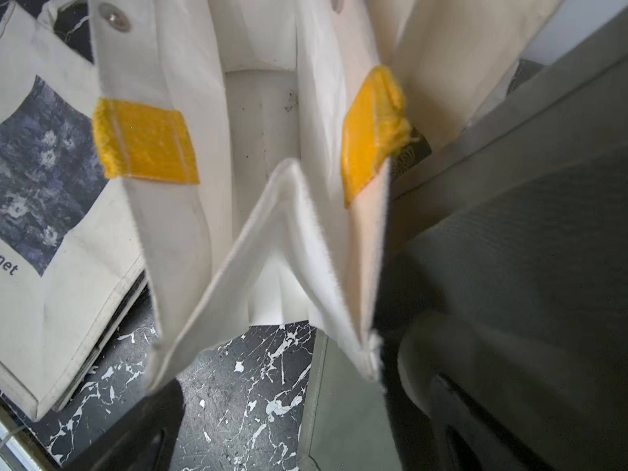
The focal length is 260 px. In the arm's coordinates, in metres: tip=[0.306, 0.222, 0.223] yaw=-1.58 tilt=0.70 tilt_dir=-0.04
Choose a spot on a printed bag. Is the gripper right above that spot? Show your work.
Printed bag: pixel (22, 163)
Where the gripper would land: (308, 333)
Error right in the image ~ -0.340 m
Error up in the image ~ 0.179 m
Image right, in the arm's axes = (cos(yaw), sin(yaw)) = (cos(-1.58), sin(-1.58)) = (-0.009, -1.000)
Image up, in the arm's axes = (-sin(yaw), cos(yaw)) = (1.000, -0.009)
Move = error right * image right + error up * image up = -0.340 * (-0.009, -1.000) + 0.179 * (1.000, -0.009) = (0.182, 0.338) m
Target = tip + move = (0.306, 0.222) + (0.182, 0.338) = (0.488, 0.560) m
Length of the move = sqrt(0.182**2 + 0.338**2) = 0.384 m
Lined up (within 0.02 m)? 0.384 >= 0.02, so no
